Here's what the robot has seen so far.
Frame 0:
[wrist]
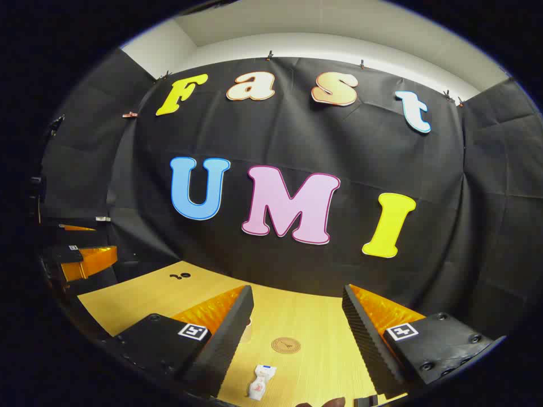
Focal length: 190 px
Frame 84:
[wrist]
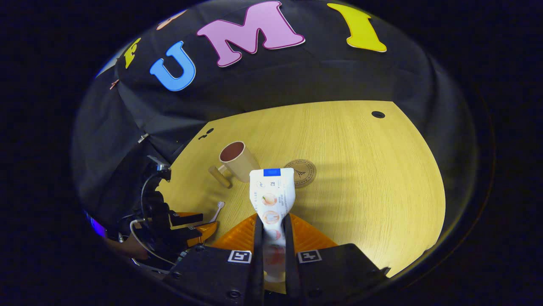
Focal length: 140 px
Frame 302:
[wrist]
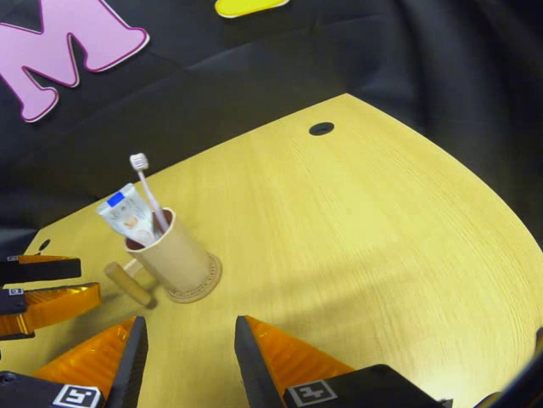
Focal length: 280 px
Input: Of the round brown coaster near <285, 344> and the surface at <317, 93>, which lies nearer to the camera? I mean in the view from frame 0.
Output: round brown coaster near <285, 344>
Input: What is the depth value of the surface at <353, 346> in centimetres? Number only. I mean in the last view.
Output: 20.6
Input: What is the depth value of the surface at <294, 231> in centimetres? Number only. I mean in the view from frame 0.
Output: 69.8
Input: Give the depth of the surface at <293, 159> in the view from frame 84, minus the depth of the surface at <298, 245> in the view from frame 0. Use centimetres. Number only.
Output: -33.7
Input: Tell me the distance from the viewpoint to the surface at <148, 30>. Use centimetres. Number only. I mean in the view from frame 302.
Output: 39.5
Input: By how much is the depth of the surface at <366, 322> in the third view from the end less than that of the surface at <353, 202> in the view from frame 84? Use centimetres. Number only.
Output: 14.9
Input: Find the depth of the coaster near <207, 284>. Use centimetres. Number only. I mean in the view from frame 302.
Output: 31.5
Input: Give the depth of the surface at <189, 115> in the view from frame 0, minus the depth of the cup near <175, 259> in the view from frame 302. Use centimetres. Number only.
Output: 46.1
